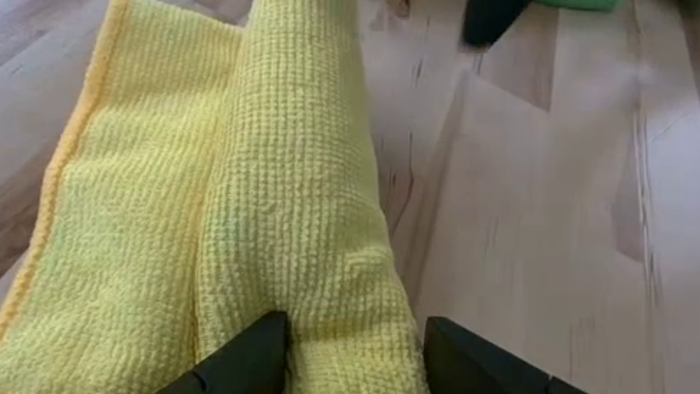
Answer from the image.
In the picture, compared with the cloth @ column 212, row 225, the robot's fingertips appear lower.
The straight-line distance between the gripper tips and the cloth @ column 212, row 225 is 4.4 cm.
